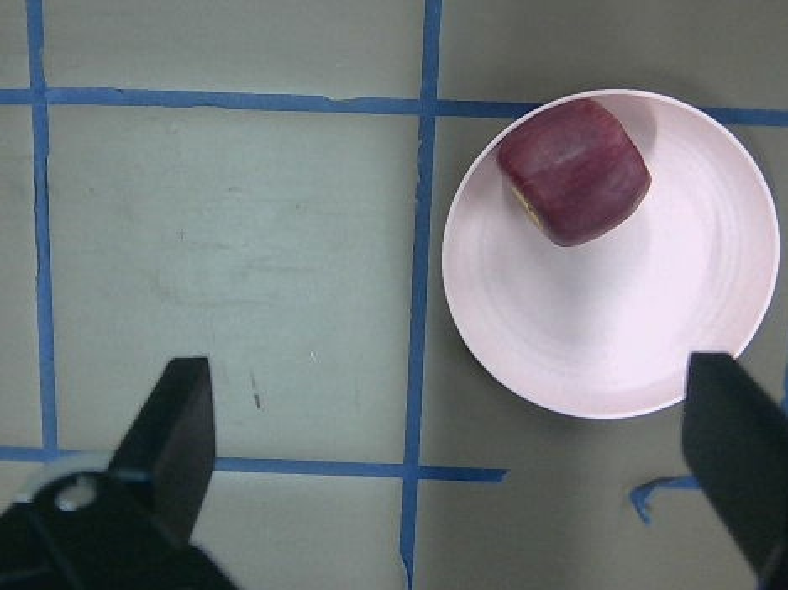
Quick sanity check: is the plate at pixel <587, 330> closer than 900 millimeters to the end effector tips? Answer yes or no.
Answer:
Yes.
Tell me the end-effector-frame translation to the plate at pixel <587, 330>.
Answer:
Right by 104 millimeters; down by 118 millimeters; forward by 315 millimeters.
